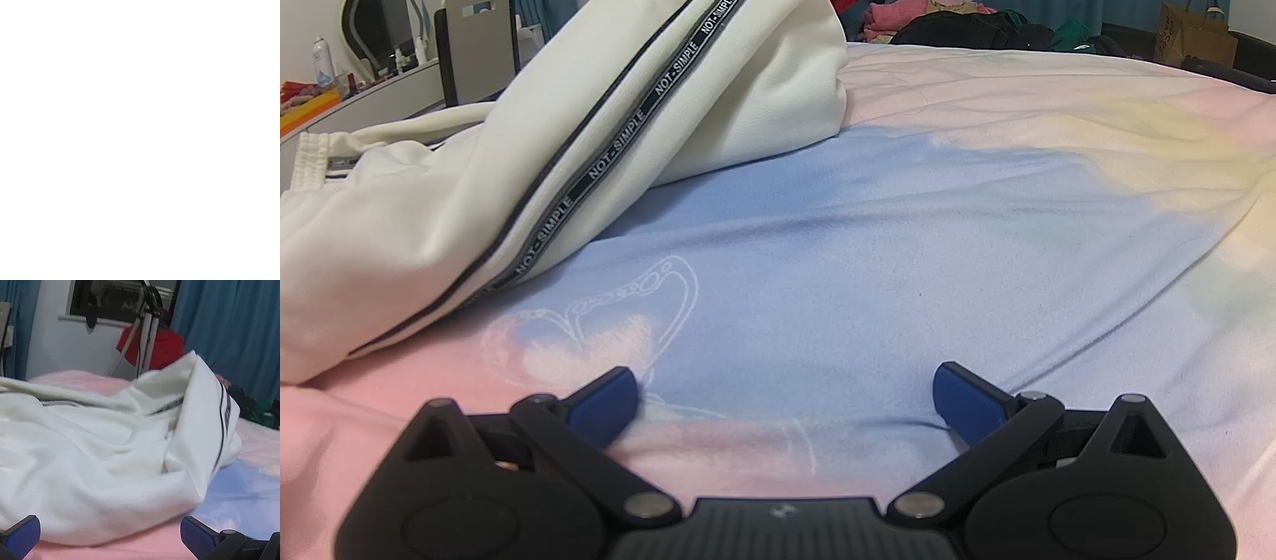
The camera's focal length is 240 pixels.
- Tell me how far into the scene the tripod seen at <147, 328> sits, measured from the camera. Use millimeters. Leave out the unit.
= 1282
- Check whether the distance from the camera to the spot at <223, 406> exceeds 980 mm.
= No
- Where along the depth axis is the spot at <196, 494>, counting from the camera in millimeters? Leave out the unit.
= 268
- Is the spot at <83, 436> farther from the camera than the spot at <256, 400>, or is it the other way around?
= spot at <256, 400>
- depth of the spot at <136, 507>
Use millimeters. Leave out the unit.
= 218
- Can you tell how far the spot at <74, 550> is from the camera in millimeters? Leave out the unit.
= 210
- Distance of the spot at <236, 342> from the lens in millimeters? Leave out the unit.
= 1804
- Next, the distance between the tripod seen at <147, 328> and the spot at <236, 342>. Use millimeters. Leave out the unit.
= 925
